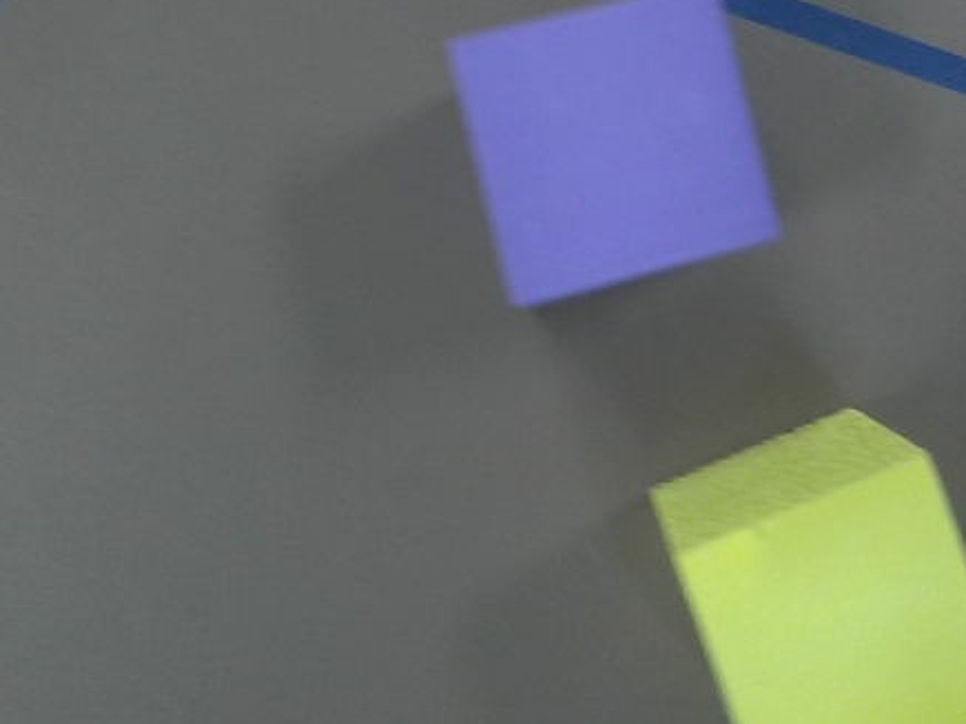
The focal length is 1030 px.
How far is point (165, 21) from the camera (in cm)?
27.3
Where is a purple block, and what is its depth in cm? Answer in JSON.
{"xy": [617, 156], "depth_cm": 21.3}
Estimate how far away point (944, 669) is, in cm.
21.6
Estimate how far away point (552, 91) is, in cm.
21.3
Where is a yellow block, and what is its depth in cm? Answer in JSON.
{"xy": [814, 543], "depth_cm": 21.4}
